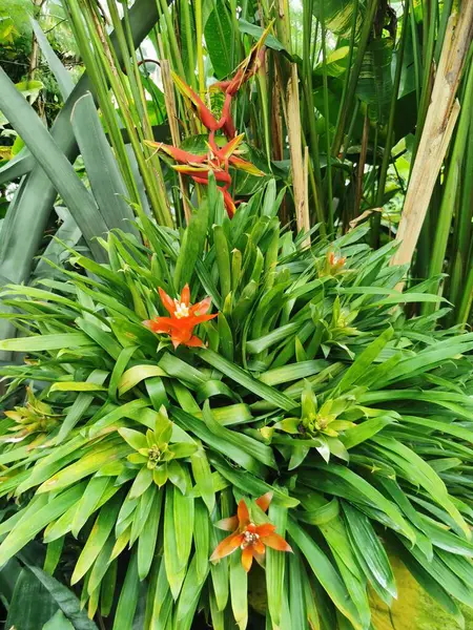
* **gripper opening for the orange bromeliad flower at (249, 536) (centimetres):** 8
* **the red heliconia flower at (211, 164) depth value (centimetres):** 86
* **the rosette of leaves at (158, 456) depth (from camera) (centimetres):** 68
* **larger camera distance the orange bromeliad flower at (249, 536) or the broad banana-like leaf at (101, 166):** broad banana-like leaf
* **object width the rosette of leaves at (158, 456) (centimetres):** 10
